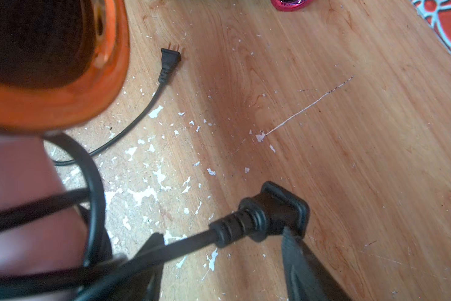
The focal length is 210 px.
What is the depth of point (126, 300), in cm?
6.1
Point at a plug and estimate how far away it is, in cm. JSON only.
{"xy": [170, 56], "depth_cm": 27.9}
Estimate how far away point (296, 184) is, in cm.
26.0
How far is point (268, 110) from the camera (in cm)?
28.6
